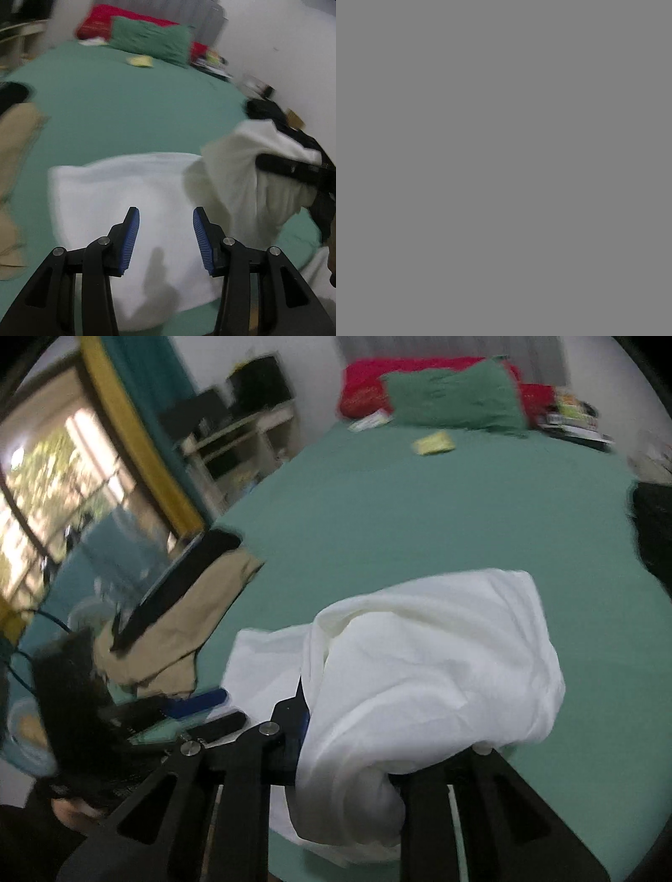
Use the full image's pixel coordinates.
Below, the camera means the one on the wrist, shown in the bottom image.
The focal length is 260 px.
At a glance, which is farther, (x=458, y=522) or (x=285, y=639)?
(x=458, y=522)

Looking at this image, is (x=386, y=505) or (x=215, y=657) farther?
(x=386, y=505)

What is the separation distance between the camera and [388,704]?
73 mm

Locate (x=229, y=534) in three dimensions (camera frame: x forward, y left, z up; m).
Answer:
(0.459, 0.202, 0.163)

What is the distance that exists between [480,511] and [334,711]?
458 millimetres

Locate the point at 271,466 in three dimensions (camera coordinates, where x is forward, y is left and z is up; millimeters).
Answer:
(1606, 453, 1100)

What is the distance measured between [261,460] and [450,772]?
2.015 m

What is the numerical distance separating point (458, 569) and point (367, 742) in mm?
318

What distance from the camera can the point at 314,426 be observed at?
1.638 meters

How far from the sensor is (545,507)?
0.343 metres

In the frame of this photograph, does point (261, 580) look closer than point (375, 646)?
No

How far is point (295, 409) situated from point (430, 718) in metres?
2.247

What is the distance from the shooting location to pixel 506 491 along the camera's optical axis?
0.403 meters

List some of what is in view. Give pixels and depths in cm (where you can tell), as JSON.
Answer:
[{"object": "white garment", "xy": [437, 665], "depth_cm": 8.4}, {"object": "window", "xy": [61, 474]}]

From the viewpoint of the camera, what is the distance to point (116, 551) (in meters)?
0.758

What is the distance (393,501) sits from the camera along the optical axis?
472 mm

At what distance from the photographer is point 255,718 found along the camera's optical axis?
0.260 m

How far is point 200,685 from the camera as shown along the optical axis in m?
0.333
